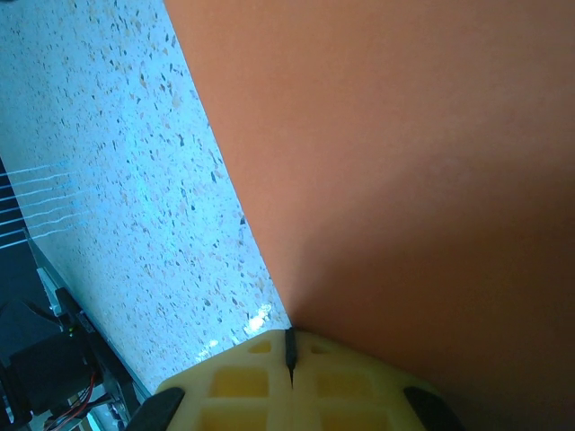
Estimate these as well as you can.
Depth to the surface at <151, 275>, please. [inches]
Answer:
Roughly 6.5 inches.
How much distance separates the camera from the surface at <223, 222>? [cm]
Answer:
The surface at <223, 222> sits about 10.2 centimeters away.
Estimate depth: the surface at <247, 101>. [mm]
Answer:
Close to 73 millimeters.
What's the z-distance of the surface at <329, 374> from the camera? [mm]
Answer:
I'd say 69 millimeters.
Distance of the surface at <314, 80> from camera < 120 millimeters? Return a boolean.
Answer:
True
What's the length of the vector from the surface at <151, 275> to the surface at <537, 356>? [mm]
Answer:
approx 154 millimeters
